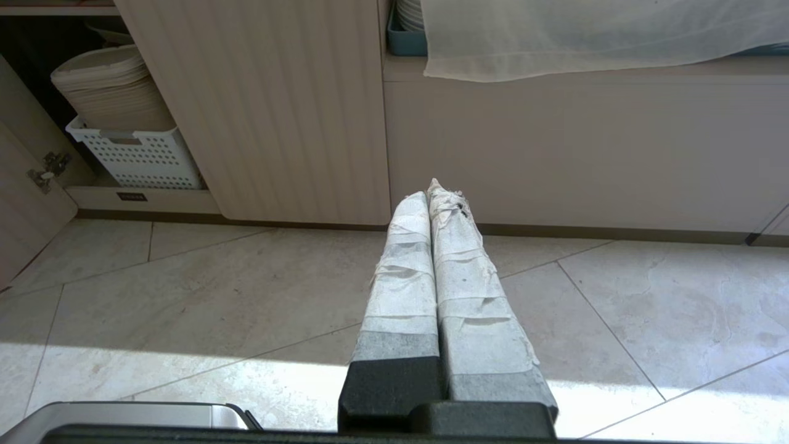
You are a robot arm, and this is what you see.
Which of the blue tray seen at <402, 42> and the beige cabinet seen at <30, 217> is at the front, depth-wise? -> The blue tray
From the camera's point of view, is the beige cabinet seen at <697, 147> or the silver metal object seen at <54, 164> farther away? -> The silver metal object
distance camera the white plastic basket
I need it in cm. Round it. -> 88 centimeters
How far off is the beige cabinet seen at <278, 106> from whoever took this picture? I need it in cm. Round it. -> 71 centimeters
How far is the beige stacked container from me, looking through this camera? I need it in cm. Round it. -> 78 centimeters
